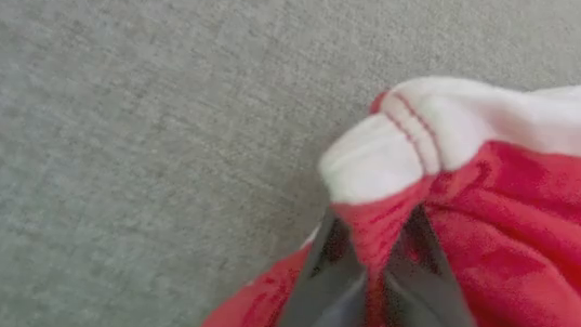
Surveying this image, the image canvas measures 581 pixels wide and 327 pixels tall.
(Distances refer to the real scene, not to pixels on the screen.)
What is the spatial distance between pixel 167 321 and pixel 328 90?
0.199ft

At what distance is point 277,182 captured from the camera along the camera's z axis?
0.105 metres

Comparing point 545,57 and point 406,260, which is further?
point 545,57

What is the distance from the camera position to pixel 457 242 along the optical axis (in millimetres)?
102

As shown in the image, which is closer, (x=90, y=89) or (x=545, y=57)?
(x=90, y=89)

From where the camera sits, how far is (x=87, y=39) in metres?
0.099

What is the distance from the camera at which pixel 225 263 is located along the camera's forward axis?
0.093 meters

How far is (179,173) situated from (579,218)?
0.091 m

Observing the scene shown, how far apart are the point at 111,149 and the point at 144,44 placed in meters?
0.023

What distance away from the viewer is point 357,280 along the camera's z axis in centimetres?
8.0

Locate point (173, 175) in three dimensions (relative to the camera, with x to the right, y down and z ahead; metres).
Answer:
(-0.020, 0.002, 0.096)

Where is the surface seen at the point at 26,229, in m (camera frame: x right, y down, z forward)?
(-0.039, 0.010, 0.083)

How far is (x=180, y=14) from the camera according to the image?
11.1 centimetres

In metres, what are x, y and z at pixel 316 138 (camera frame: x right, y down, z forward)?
(0.006, -0.006, 0.113)

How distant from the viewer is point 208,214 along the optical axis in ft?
0.314

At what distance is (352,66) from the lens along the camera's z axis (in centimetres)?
12.8

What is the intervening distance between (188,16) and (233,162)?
0.033 m

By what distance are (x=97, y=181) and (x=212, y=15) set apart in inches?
1.76

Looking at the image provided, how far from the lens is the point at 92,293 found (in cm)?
8.3

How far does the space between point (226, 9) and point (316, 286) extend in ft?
0.218
